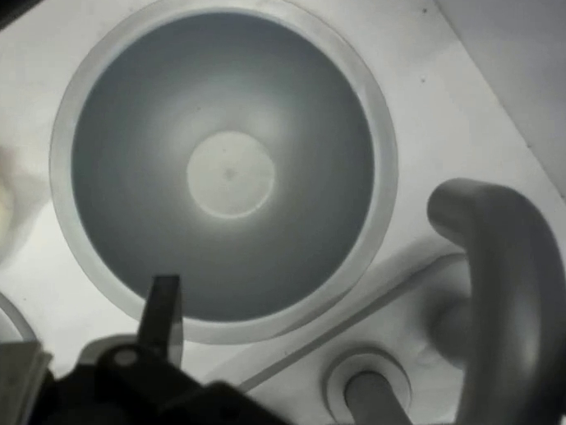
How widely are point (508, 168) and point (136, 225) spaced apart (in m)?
0.186

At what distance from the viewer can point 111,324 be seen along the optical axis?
0.996 ft

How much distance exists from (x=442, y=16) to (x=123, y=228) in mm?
187

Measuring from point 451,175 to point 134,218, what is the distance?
0.527ft

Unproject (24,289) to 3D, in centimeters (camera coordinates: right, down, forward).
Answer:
(-13.3, 4.0, 29.9)

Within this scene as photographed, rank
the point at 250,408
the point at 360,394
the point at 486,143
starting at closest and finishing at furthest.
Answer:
the point at 250,408 → the point at 360,394 → the point at 486,143

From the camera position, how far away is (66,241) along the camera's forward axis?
0.299m

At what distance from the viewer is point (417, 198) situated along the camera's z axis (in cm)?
30.1

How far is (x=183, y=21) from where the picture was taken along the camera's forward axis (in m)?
0.291

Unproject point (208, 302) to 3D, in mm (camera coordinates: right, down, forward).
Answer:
(-38, 46, 305)

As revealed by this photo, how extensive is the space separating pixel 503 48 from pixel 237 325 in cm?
17.3

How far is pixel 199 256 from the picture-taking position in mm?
316

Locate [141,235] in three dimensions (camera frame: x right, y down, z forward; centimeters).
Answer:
(-7.4, 1.2, 31.0)

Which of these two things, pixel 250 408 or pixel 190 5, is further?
pixel 190 5

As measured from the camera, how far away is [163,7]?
0.954 feet

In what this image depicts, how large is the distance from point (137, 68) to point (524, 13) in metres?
0.175

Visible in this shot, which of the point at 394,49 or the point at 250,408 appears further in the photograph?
the point at 394,49

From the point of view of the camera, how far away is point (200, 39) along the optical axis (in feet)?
0.975

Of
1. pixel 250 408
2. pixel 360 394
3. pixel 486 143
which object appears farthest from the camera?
pixel 486 143

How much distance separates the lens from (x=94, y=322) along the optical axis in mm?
303

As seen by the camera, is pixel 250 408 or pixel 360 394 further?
pixel 360 394

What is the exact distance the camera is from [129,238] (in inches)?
12.07

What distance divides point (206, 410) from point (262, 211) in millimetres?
235
